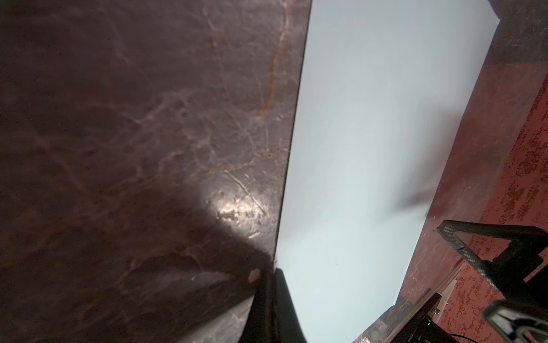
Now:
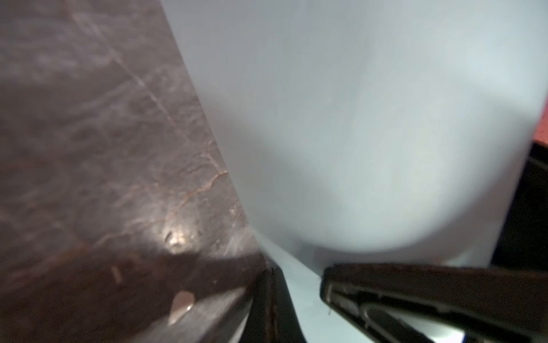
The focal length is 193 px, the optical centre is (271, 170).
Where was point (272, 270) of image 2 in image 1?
on the gripper
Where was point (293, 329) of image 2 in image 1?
on the gripper
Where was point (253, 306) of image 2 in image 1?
on the gripper
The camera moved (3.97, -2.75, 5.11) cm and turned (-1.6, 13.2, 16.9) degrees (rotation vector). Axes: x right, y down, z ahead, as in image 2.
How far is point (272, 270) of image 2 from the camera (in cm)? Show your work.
Same point in image 1: it moves with the camera, so can't triangulate
Estimated depth: about 9.2 cm
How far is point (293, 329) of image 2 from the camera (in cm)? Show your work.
Same point in image 1: it moves with the camera, so can't triangulate
Estimated depth: about 6.1 cm
